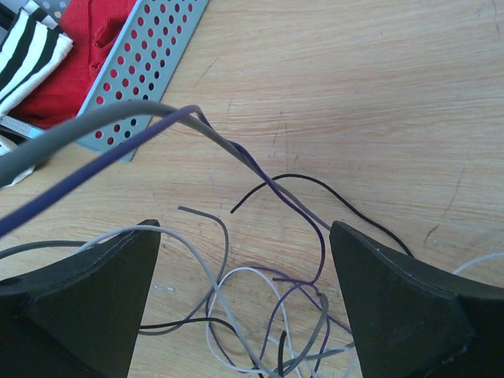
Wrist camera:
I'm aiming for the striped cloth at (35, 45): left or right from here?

left

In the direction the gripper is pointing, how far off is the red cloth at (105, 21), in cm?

about 25 cm

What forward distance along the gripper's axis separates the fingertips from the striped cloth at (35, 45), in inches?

about 11 in

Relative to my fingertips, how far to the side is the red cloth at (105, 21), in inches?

left: 6 in

